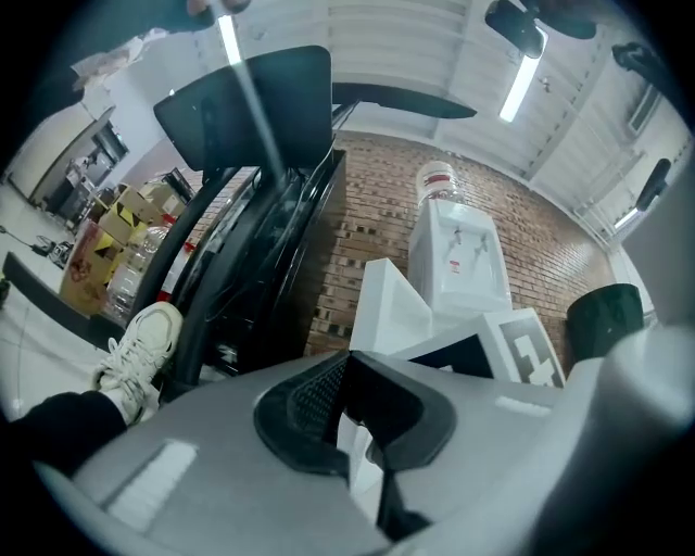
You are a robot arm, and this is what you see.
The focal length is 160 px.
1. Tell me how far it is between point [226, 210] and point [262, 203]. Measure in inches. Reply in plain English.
I'd say 13.9 in.
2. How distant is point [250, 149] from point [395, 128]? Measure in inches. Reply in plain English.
It comes to 85.4 in.
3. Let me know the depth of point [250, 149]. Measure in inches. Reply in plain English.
I'd estimate 11.0 in.
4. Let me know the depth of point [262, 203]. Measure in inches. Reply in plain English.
It's roughly 11.9 in from the lens.
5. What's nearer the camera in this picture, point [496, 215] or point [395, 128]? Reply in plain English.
The closer one is point [496, 215].
